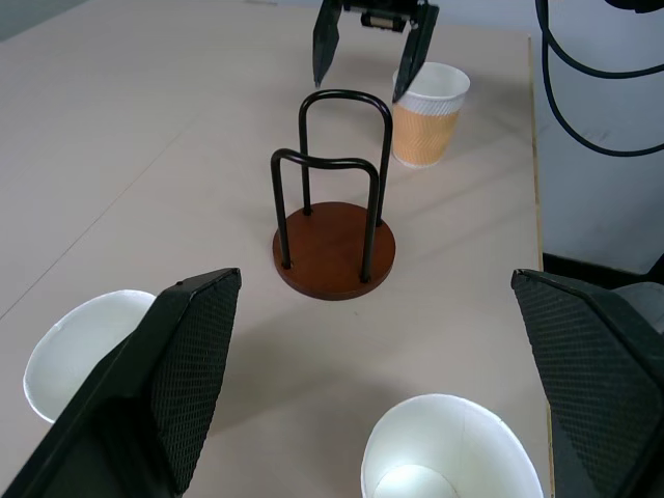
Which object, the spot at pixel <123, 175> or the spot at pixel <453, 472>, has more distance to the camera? The spot at pixel <123, 175>.
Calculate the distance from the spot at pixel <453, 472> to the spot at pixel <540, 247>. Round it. 0.22 metres.
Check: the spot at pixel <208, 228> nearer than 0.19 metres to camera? No.
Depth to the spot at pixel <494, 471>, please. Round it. 0.19 metres.
